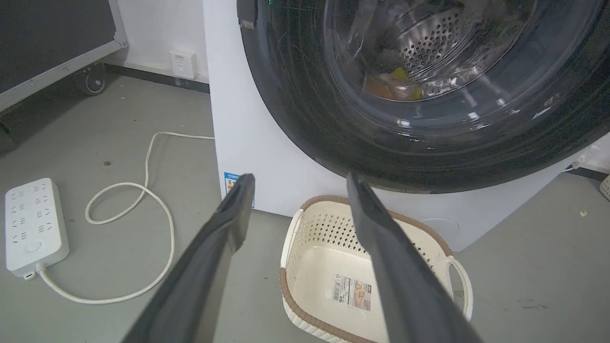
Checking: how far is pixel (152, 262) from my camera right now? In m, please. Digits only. 0.482
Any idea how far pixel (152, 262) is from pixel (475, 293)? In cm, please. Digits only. 73.6
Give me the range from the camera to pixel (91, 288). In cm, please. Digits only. 43.0
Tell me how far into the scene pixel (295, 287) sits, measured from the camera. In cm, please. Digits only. 48.3
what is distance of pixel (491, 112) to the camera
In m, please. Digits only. 0.325
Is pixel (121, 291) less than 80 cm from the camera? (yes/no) yes
